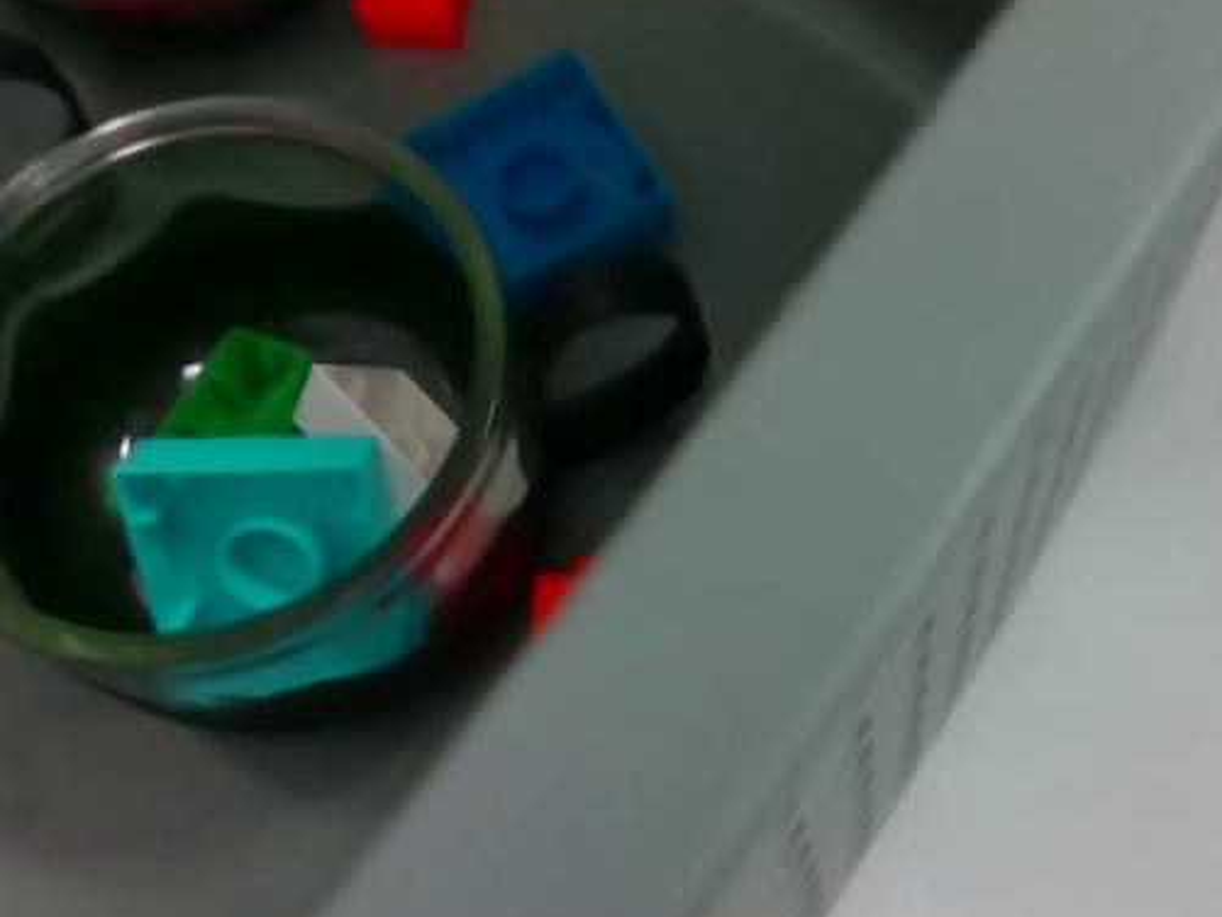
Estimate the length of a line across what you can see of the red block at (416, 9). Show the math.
Actual size ≈ 1.8 cm
Endpoints: (354, 9), (467, 9)
Apparent size = 467 − 354 = 113 px
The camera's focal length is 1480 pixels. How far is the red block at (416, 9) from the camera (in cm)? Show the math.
Distance = focal length × actual size / apparent size = 1480 × 1.8 / 113 = 23.6 cm
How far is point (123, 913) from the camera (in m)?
0.210
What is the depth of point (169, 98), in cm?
24.3
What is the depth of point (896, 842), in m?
0.208
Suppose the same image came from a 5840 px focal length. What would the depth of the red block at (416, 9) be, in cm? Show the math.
Distance = focal length × actual size / apparent size = 5840 × 1.8 / 113 = 93.0 cm
